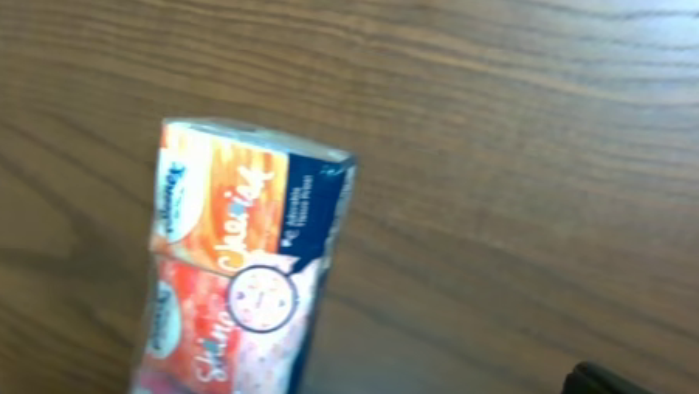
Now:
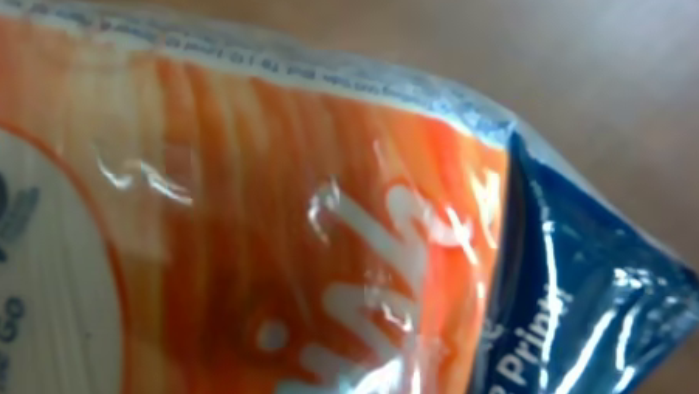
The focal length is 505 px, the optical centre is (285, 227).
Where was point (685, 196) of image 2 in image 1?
[416, 235]
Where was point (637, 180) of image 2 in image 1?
[394, 233]
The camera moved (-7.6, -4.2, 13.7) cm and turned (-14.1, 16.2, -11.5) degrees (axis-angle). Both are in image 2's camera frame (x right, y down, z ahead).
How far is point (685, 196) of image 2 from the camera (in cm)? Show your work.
Same point in image 1: (416, 235)
Lens distortion: small
With the camera's turn undone = (416, 235) rotated by (14.1, -16.2, 11.5) degrees = (280, 122)
Disparity in x = 280 - 685 = -405 px
Pixels from centre = 280 - 285 = -5 px
Depth = (focal length * move right - pixels from centre * move ahead) / disparity = (505 * (-7.6) - (-5) * 13.7) / (-405) = (-3838 - (-68.5)) / (-405) = -3769.5 / (-405) = 9.3 cm
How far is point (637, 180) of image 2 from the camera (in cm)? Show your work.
Same point in image 1: (394, 233)
Lens distortion: small
With the camera's turn undone = (394, 233) rotated by (14.1, -16.2, 11.5) degrees = (260, 115)
Disparity in x = 260 - 637 = -377 px
Pixels from centre = 260 - 285 = -25 px
Depth = (focal length * move right - pixels from centre * move ahead) / disparity = (505 * (-7.6) - (-25) * 13.7) / (-377) = (-3838 - (-342.5)) / (-377) = -3495.5 / (-377) = 9.3 cm
